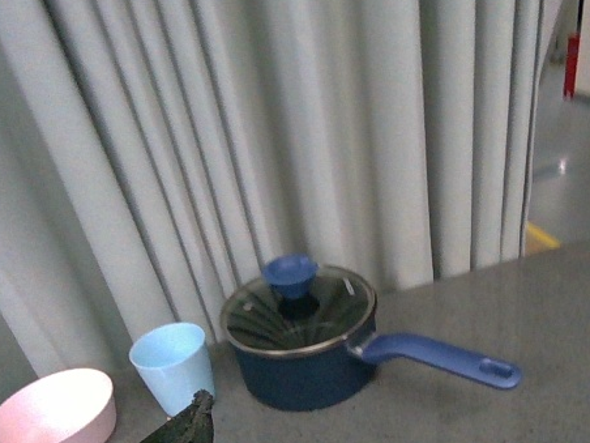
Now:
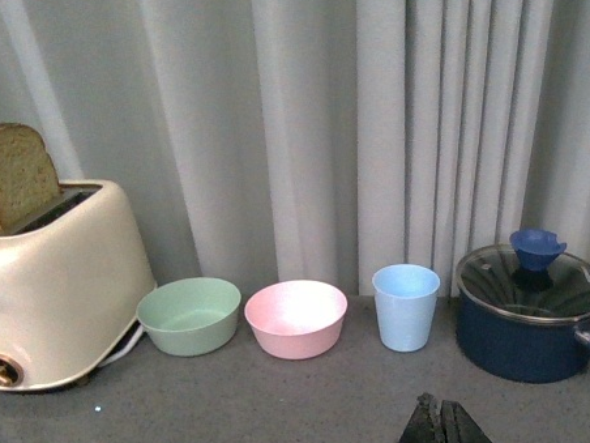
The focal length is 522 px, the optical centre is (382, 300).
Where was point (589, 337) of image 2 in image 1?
[360, 351]
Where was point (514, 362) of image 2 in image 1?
[301, 394]
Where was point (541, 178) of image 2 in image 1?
[287, 196]
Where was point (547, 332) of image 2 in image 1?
[322, 358]
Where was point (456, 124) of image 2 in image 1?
[173, 168]
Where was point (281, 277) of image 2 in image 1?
[37, 373]
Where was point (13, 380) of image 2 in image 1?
out of view
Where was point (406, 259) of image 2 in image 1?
[175, 312]
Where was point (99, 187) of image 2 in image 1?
out of view
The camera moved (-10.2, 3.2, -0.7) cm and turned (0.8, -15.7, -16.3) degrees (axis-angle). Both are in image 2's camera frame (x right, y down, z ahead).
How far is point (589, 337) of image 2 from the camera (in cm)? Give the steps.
Match in image 1: (360, 351)
Lens distortion: small
Without the rotation = (360, 351) rotated by (-0.8, 15.7, 16.3) degrees = (488, 372)
Parallax in x = 488 - 589 = -101 px
Pixels from centre = 488 - 382 = 106 px
Depth = (focal length * move right - pixels from centre * move ahead) / parallax = (522 * (-10.2) - 106 * (-0.7)) / (-101) = (-5324.4 - (-74.2)) / (-101) = -5250.2 / (-101) = 52.0 cm
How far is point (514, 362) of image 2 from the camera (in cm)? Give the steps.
Match in image 1: (301, 394)
Lens distortion: small
Without the rotation = (301, 394) rotated by (-0.8, 15.7, 16.3) degrees = (419, 394)
Parallax in x = 419 - 514 = -95 px
Pixels from centre = 419 - 382 = 37 px
Depth = (focal length * move right - pixels from centre * move ahead) / parallax = (522 * (-10.2) - 37 * (-0.7)) / (-95) = (-5324.4 - (-25.9)) / (-95) = -5298.5 / (-95) = 55.8 cm
